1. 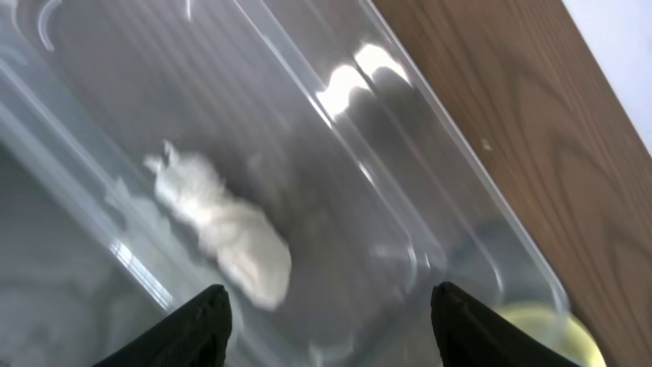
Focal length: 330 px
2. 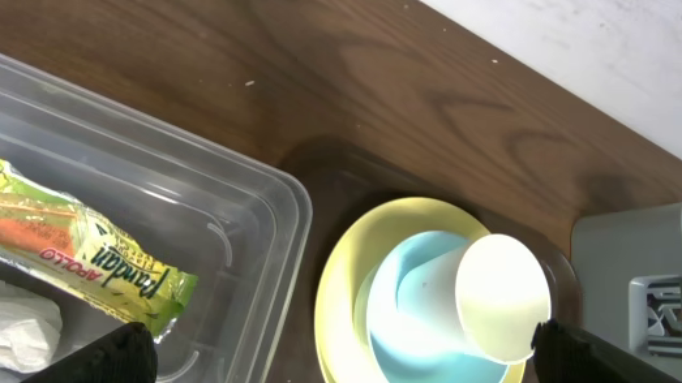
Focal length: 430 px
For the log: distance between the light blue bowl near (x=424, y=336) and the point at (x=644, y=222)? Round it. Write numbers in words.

Twenty-four centimetres.

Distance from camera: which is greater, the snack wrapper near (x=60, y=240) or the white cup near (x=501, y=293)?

The white cup.

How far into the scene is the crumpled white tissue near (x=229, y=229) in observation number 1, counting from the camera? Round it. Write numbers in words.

Eighteen centimetres.

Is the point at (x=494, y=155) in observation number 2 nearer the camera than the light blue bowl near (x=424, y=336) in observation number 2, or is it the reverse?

The light blue bowl near (x=424, y=336) in observation number 2.

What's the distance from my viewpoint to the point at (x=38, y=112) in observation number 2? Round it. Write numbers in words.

Twenty-six centimetres.

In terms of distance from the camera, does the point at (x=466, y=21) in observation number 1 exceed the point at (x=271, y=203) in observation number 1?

Yep.

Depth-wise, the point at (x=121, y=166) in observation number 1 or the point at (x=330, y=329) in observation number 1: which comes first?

The point at (x=121, y=166) in observation number 1.

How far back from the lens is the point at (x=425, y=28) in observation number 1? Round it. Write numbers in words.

Twenty-seven centimetres.

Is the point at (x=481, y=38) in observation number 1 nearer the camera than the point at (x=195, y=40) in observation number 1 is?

Nope.

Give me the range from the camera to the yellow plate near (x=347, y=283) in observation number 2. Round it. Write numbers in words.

Thirty-one centimetres.

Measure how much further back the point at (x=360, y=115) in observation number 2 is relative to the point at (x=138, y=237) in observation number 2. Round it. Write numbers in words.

Nine centimetres.

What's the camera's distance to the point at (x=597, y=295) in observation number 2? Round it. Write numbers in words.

Thirty-eight centimetres.

